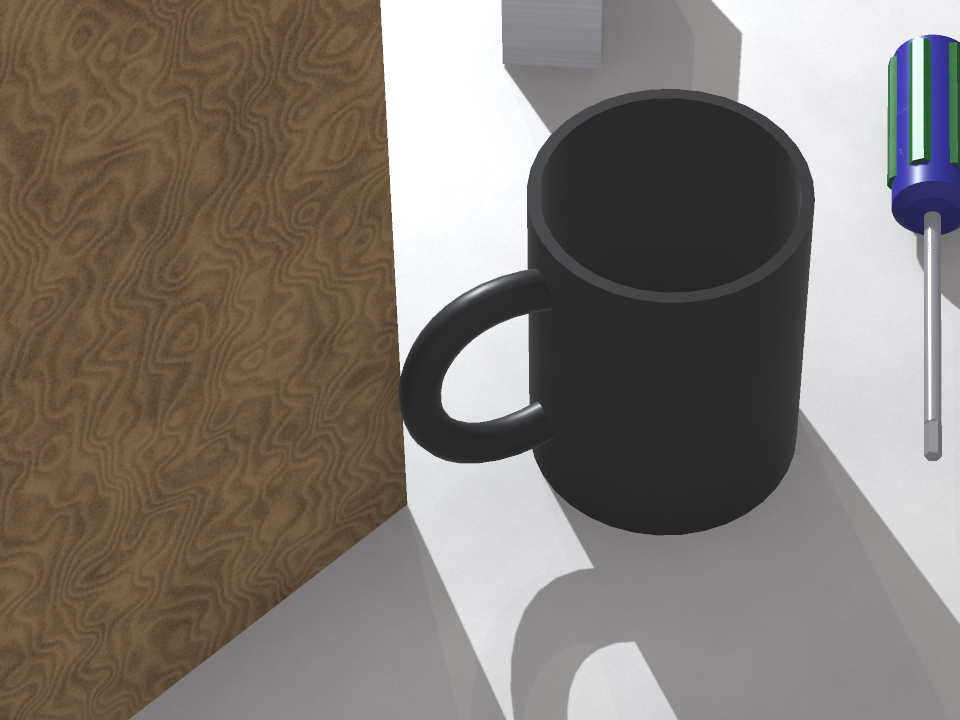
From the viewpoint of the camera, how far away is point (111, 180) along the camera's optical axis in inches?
29.45

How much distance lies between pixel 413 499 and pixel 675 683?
8.3 centimetres

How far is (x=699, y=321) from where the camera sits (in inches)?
33.29

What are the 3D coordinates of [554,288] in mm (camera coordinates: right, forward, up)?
(17, 857, 16)

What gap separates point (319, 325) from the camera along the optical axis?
0.837 metres

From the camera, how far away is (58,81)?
0.717 meters

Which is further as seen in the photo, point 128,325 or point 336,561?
point 336,561

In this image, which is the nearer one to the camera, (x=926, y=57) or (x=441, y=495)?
(x=441, y=495)

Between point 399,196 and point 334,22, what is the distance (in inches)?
8.15

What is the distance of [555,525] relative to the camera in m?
0.909

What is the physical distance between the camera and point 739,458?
2.923 feet

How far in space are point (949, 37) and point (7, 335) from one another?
32.7 centimetres

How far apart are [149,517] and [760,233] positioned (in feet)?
0.557

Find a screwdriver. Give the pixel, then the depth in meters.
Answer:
(926, 182), 0.950 meters

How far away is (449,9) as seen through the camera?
102.2cm

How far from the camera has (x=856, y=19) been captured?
101.6 cm

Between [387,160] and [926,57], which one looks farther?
[926,57]

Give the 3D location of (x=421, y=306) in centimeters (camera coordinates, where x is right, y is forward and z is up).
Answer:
(-1.5, 95.4, 1.4)
